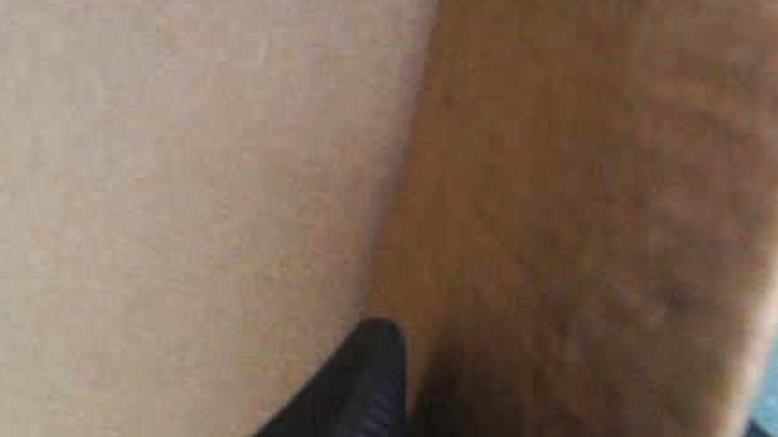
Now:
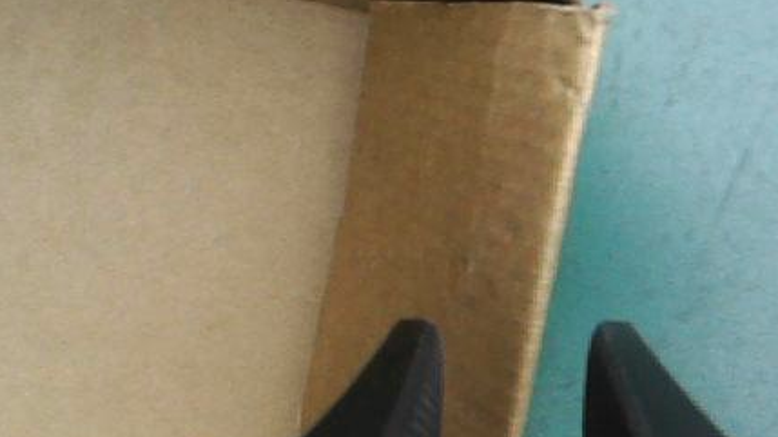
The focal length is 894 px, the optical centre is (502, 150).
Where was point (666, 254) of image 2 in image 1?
out of view
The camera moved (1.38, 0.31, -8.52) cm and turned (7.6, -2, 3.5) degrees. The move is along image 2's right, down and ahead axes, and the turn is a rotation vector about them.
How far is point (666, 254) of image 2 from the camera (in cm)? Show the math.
Same point in image 1: out of view, so can't triangulate
Depth by eye ~ 24.9 cm
